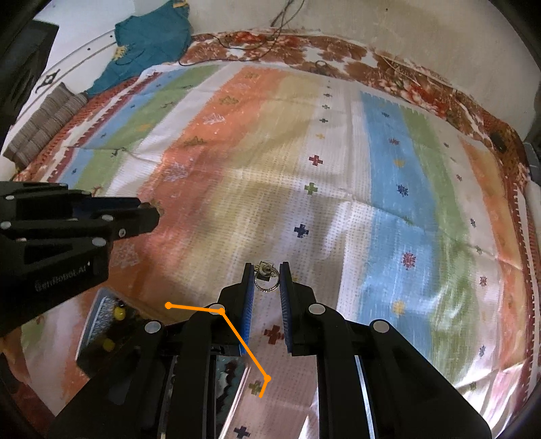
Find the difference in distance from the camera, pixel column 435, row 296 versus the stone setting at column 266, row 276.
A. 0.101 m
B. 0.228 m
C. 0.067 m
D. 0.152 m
C
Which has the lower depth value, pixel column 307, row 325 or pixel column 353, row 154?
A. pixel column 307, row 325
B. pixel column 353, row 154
A
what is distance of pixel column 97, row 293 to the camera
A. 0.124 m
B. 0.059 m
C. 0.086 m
A
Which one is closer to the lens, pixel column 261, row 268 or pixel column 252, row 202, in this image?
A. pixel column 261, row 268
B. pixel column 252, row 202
A
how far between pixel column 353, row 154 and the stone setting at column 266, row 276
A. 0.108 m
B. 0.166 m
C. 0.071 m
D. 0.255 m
D
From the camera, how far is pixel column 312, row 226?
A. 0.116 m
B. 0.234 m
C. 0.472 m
B
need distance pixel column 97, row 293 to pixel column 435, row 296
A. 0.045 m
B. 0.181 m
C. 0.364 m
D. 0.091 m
C
